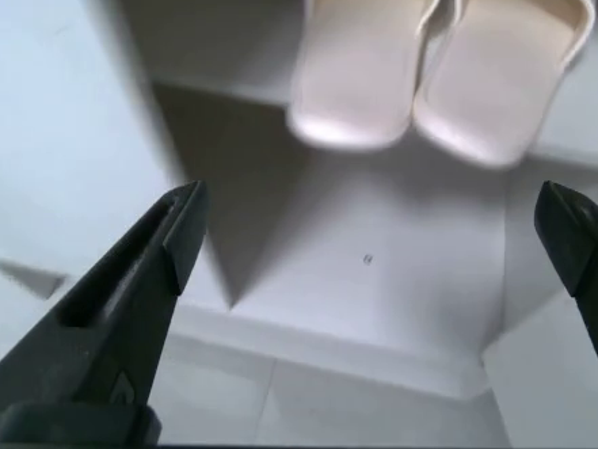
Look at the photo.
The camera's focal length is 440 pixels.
> In terms of depth, which comes first from the camera: pixel <258, 33> or pixel <587, 139>?
A: pixel <258, 33>
B: pixel <587, 139>
B
> Please determine how far apart pixel <587, 139> and pixel <403, 371> are.
A: 383 mm
B: 204 mm
A
> Where along the depth axis is pixel <370, 212>, counting from the camera?
A: 480 mm
B: 129 mm
C: 249 mm
A
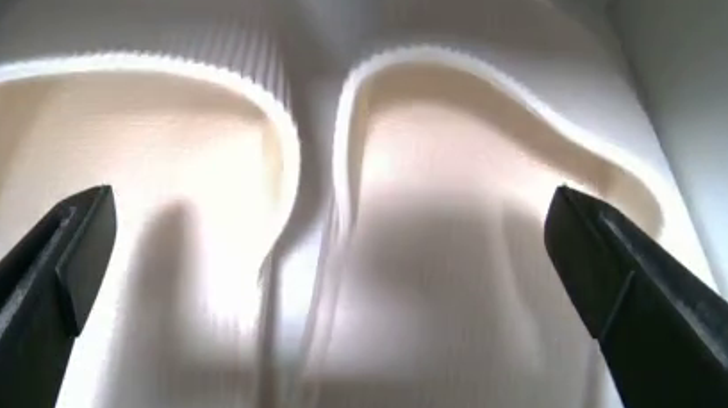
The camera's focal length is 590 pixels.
> In terms of depth, which comes first from the camera: pixel <345, 266> or pixel <52, 357>?
A: pixel <52, 357>
B: pixel <345, 266>
A
> Please determine how far apart pixel <639, 68> and pixel <593, 220> are.
A: 71 mm
B: 136 mm
B
> Where along the depth axis is pixel <639, 68>, counting from the camera?
A: 226 mm
B: 502 mm
C: 151 mm
D: 336 mm
A
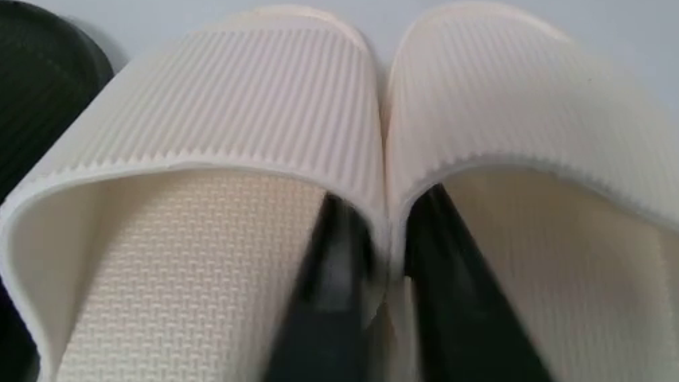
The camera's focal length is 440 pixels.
> Please determine how far apart pixel <588, 301> and pixel <206, 221> are.
A: 124 mm
B: 58 mm
C: 27 mm
D: 266 mm
A
> Where along the depth axis is pixel <206, 221>, counting from the camera?
A: 147 mm
B: 872 mm
C: 266 mm
D: 481 mm
A
